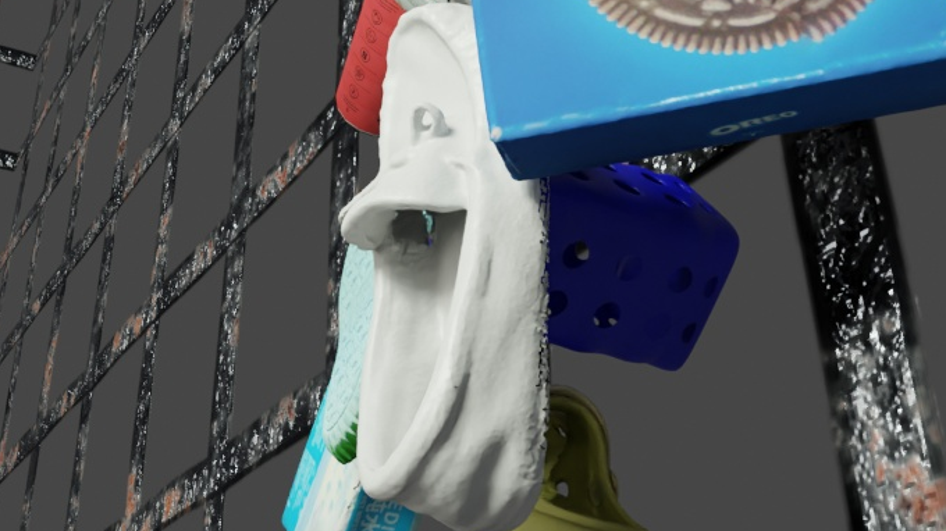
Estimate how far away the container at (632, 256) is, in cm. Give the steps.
Endpoints: (646, 168), (648, 365)
True size ≈ 9.5 cm
Size in pixels = √((648 - 646)² + (365 - 168)²) = 197 px
Focal length ≈ 1280 px
Distance from the camera = focal length · true size / size in pixels = 1280 · 9.5 / 197 = 61.7 cm
